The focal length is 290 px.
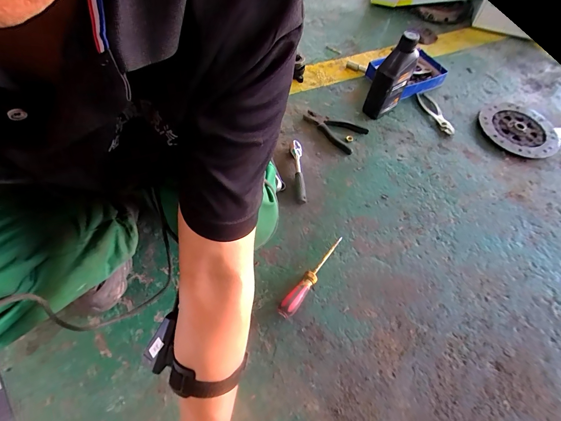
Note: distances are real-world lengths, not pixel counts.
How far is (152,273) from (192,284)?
14.29 inches

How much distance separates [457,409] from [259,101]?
2.056ft

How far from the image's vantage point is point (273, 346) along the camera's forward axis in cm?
54.7

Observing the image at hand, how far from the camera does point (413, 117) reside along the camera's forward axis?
34.79 inches

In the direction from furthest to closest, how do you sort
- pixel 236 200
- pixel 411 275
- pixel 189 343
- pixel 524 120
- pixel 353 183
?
pixel 524 120, pixel 353 183, pixel 411 275, pixel 189 343, pixel 236 200

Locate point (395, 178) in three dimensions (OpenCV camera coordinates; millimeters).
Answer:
(307, -86, 759)

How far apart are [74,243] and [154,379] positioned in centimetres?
28.3

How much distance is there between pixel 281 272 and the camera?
0.615 metres

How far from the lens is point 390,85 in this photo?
75.4 centimetres

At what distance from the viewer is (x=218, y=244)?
272 mm

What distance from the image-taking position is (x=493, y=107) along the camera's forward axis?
0.875 meters

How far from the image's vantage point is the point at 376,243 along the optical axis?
664mm

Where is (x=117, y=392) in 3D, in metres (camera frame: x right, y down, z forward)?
(-0.284, 0.317, 0.496)

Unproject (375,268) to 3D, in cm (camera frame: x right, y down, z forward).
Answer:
(21.4, 13.0, 64.0)

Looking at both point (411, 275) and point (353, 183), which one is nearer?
point (411, 275)

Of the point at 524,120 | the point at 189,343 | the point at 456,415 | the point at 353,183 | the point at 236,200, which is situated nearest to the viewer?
the point at 236,200

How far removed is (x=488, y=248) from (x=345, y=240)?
1.128 ft

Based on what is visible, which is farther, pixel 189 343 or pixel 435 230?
pixel 435 230

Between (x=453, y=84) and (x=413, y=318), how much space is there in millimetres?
764

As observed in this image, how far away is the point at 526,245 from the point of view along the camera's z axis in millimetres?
699

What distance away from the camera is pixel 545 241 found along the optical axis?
708mm

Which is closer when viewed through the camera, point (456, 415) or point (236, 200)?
point (236, 200)

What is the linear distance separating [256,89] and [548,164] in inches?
41.25
